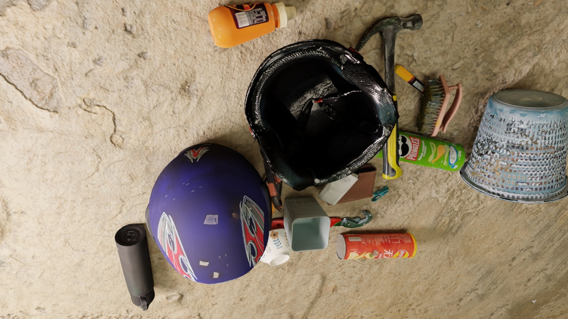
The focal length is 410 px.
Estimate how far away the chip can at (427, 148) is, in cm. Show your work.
Edge pixels: (398, 145), (464, 160)
Real size parallel to the image plane ≈ 15.4 cm
Apparent size = √((464 − 398)² + (160 − 145)²) = 68 px
Distance = focal length × real size / apparent size = 410 × 15.4 / 68 = 92.9 cm
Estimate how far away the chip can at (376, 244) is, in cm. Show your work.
Edge pixels: (336, 246), (416, 245)
Real size parallel to the image plane ≈ 22.0 cm
Apparent size = √((416 − 336)² + (246 − 245)²) = 80 px
Distance = focal length × real size / apparent size = 410 × 22.0 / 80 = 112.8 cm
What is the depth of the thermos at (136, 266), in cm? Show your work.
Edge pixels: (129, 224), (143, 310)
Real size parallel to the image plane ≈ 21.2 cm
Apparent size = √((143 − 129)² + (310 − 224)²) = 87 px
Distance = focal length × real size / apparent size = 410 × 21.2 / 87 = 99.9 cm
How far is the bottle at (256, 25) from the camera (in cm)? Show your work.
Edge pixels: (210, 34), (295, 8)
Real size parallel to the image plane ≈ 14.9 cm
Apparent size = √((295 − 210)² + (34 − 8)²) = 89 px
Distance = focal length × real size / apparent size = 410 × 14.9 / 89 = 68.6 cm
